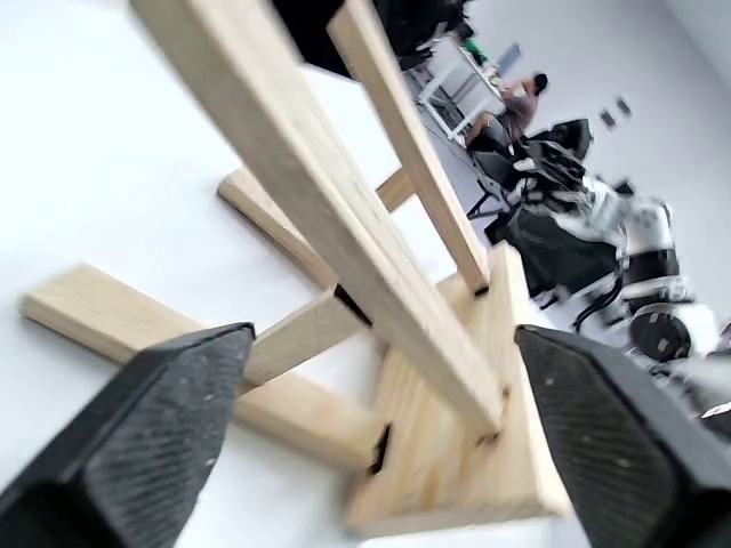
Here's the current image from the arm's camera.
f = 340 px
Input: please estimate depth for pixel x=676, y=410
Report lengths in mm. Digits only.
Output: 55
Input: Guess how far pixel x=520, y=425 is from the lens. Report lengths in mm. Digits only.
Output: 165
Input: how far away is pixel x=197, y=424 from the camera in this shot
Report lengths in mm. Digits only.
Output: 70
Input: Estimate the camera's range to pixel x=158, y=414. Report lengths in mm. Digits only.
Output: 58
Input: What's the depth to pixel x=219, y=347? Report lengths in mm. Digits only.
Output: 81
